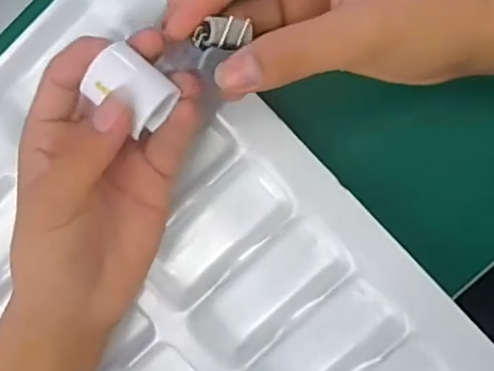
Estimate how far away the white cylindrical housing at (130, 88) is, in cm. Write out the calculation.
Opposite edges: (92, 60), (166, 120)
Real size ≈ 4.3 cm
Apparent size = √((166 - 92)² + (120 - 60)²) = 95 px
Focal length ≈ 580 px
Depth = focal length × real size / apparent size = 580 × 4.3 / 95 = 26.3 cm
